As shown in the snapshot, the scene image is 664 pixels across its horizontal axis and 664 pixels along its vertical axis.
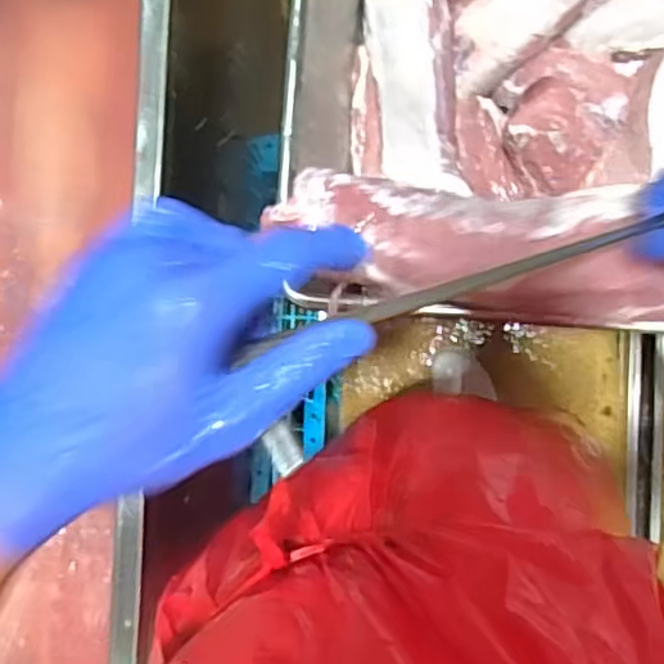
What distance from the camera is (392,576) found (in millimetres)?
373

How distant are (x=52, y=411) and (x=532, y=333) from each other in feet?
3.876

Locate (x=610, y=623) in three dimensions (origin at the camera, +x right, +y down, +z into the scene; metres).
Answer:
(0.113, 0.118, 0.305)

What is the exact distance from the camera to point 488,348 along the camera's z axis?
4.571 feet

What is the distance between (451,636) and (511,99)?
34.52 inches

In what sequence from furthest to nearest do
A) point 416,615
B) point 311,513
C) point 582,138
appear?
point 582,138
point 311,513
point 416,615

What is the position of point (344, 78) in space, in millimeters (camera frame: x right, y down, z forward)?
(19, -345, 1045)

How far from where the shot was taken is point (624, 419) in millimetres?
1343

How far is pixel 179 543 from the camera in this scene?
81.1 cm

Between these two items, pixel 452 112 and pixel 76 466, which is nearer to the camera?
pixel 76 466

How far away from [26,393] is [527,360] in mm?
1182

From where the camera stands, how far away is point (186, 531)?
2.715 feet

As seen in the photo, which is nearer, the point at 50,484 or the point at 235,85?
the point at 50,484

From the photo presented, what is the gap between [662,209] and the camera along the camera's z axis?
49.8cm

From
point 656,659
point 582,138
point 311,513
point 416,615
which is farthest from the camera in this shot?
point 582,138

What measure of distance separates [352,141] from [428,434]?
22.53 inches

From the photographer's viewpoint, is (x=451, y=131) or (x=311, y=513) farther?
(x=451, y=131)

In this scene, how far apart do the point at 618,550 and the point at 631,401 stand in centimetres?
104.7

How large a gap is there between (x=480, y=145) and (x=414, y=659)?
84.4 centimetres

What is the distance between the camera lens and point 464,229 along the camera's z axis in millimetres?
692

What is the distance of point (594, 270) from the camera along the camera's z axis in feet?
1.931

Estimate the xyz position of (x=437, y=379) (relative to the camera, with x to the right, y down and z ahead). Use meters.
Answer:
(0.192, 0.085, 1.375)

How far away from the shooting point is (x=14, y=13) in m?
0.979
